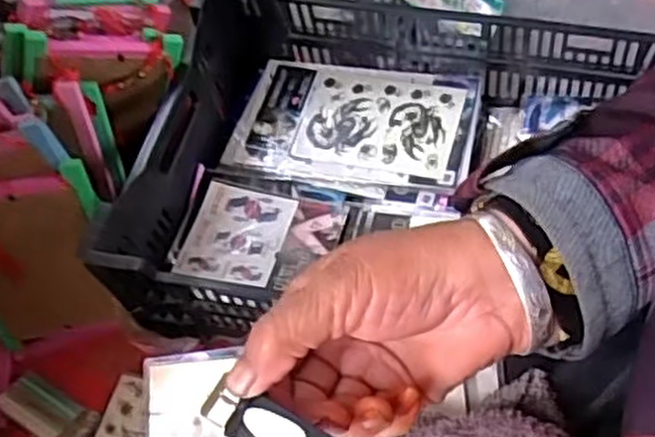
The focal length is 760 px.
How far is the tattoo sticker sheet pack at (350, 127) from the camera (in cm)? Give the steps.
Edge pixels: (236, 122), (472, 144)
Real span ≈ 29.0 cm
Apparent span = √((472 − 236)² + (144 − 122)²) = 237 px
Distance = focal length × real span ÷ apparent span = 760 × 29.0 ÷ 237 = 93.0 cm
